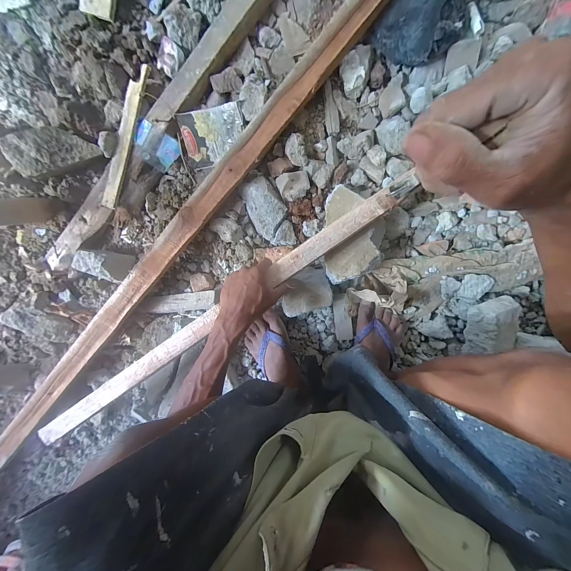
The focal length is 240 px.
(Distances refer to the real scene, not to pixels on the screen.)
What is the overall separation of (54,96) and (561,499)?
3.051 feet

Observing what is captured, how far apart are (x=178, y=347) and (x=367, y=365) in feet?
1.163

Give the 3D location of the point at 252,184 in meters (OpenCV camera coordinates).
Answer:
(-0.072, -0.220, 0.530)

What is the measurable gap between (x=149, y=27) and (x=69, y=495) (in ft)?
2.479

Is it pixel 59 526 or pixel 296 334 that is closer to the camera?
pixel 59 526

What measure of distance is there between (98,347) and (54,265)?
0.232 metres

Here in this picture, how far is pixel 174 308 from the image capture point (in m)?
0.603

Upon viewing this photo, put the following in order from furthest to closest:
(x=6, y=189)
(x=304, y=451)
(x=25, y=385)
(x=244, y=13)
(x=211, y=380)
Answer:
(x=25, y=385) > (x=6, y=189) > (x=244, y=13) > (x=211, y=380) > (x=304, y=451)

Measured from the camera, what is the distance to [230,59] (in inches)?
20.52

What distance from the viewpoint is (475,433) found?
184 millimetres

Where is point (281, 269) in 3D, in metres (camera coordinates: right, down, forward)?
(-0.008, -0.030, 0.454)

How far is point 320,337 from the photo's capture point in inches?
24.75

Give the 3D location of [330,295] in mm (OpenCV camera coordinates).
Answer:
(100, 22, 540)

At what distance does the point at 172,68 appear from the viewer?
51.2 centimetres

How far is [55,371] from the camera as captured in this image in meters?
0.618

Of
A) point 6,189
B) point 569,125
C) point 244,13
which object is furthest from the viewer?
point 6,189

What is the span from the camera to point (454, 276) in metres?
0.546

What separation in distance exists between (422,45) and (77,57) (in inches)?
27.36

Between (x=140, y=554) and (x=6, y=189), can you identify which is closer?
(x=140, y=554)

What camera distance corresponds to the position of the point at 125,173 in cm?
54.6

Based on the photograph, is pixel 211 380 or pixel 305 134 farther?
pixel 305 134

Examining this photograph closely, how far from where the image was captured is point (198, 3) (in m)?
0.490

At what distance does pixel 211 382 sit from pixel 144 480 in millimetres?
215
